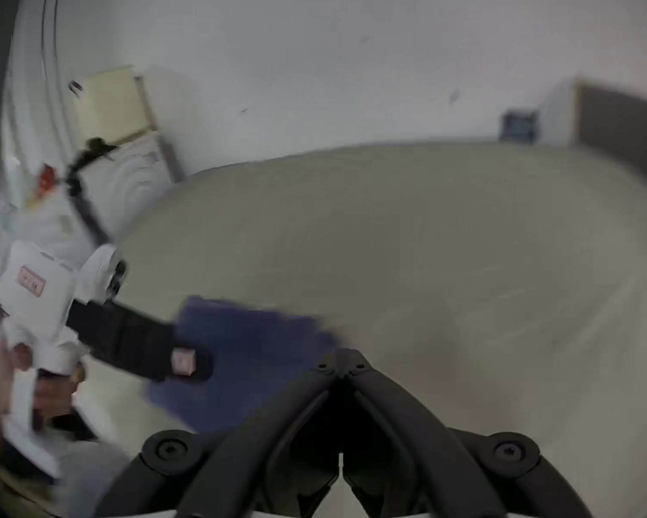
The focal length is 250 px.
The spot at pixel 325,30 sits 0.720 m from the camera.
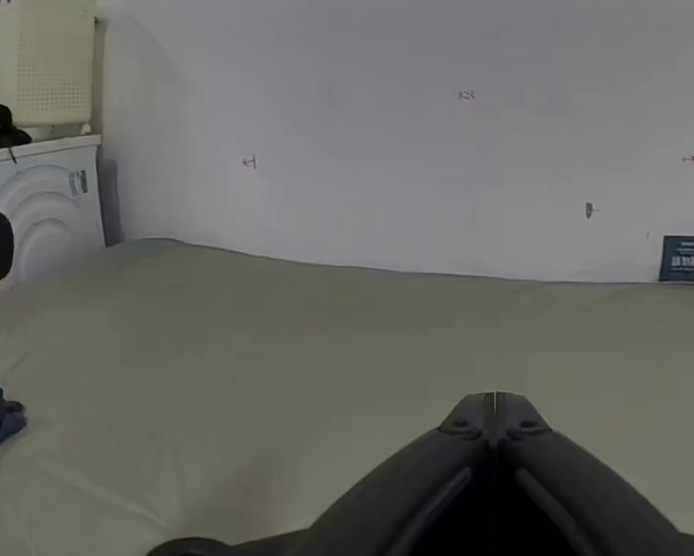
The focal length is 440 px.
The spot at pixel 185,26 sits 1.246 m from the camera.
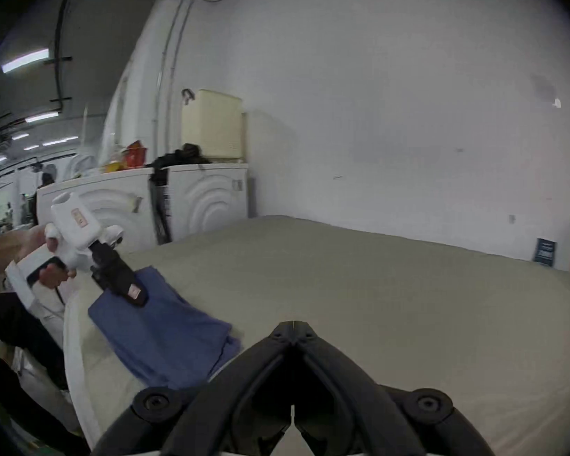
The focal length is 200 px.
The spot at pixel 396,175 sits 0.866 m from the camera.
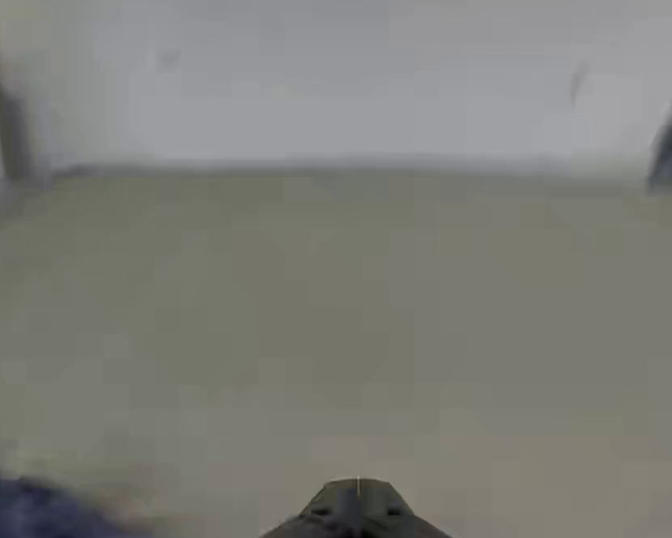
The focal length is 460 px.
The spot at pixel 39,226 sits 0.800 m from the camera.
